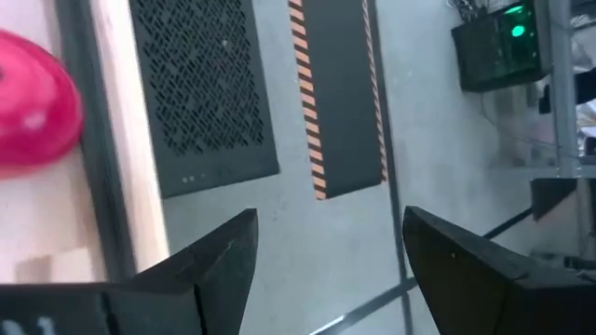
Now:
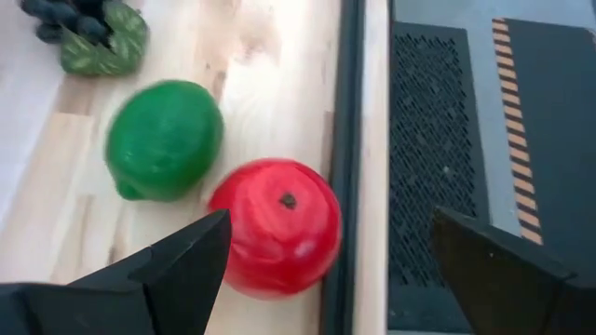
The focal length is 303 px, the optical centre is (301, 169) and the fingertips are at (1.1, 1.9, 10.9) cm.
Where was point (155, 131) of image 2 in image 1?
out of view
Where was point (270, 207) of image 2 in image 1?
out of view
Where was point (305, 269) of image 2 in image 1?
[45, 139]
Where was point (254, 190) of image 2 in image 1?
out of view
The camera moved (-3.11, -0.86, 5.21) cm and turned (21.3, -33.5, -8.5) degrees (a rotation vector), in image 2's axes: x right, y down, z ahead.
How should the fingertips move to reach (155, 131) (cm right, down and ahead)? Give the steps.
Same point in image 1: out of view, so can't triangulate
Depth by eye ≈ 18.0 cm
Right of the camera = (x − centre x) × depth / focal length = (155 − 301) × 18.0 / 303 = -8.7 cm
Down from the camera = (y − centre y) × depth / focal length = (131 − 169) × 18.0 / 303 = -2.3 cm
From the fingertips = (right, down, depth) − fingertips = (-8.7, -2.3, 18.0) − (1.1, 1.9, 10.9) = (-9.8, -4.2, 7.1) cm
Would the fingertips close on that exact spot? no
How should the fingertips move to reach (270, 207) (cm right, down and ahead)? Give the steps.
Same point in image 1: out of view, so can't triangulate
Depth by eye ≈ 15.2 cm
Right of the camera = (x − centre x) × depth / focal length = (270 − 301) × 15.2 / 303 = -1.6 cm
Down from the camera = (y − centre y) × depth / focal length = (207 − 169) × 15.2 / 303 = 1.9 cm
From the fingertips = (right, down, depth) − fingertips = (-1.6, 1.9, 15.2) − (1.1, 1.9, 10.9) = (-2.7, 0.0, 4.3) cm
Would the fingertips close on that exact spot? no
